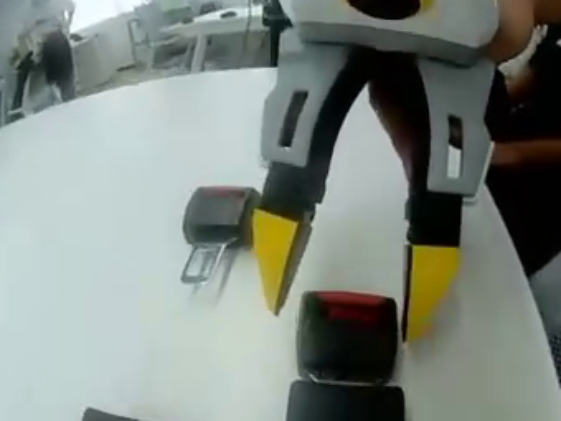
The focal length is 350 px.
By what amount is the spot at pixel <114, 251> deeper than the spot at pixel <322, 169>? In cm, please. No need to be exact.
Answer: 9
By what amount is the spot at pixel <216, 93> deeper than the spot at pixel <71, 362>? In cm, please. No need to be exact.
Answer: 35
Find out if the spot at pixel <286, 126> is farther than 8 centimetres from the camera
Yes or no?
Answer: Yes
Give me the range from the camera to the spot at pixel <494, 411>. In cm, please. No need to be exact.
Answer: 14
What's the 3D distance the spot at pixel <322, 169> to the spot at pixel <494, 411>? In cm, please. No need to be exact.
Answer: 16
